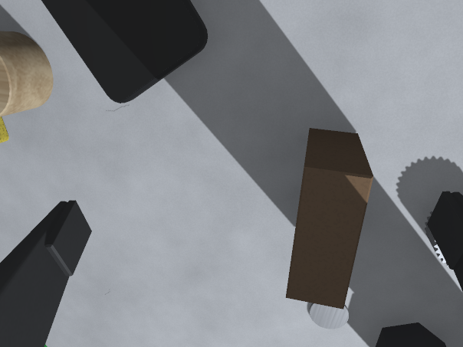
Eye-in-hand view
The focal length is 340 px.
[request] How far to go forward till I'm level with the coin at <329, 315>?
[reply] 3.5 centimetres
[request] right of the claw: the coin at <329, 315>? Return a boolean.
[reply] true
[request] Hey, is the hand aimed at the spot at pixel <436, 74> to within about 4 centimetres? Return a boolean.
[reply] false
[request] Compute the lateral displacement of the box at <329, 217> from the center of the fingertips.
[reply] right: 2.9 centimetres
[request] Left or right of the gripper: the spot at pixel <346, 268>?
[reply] right
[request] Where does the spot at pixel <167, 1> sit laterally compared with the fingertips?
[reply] left: 4.3 centimetres
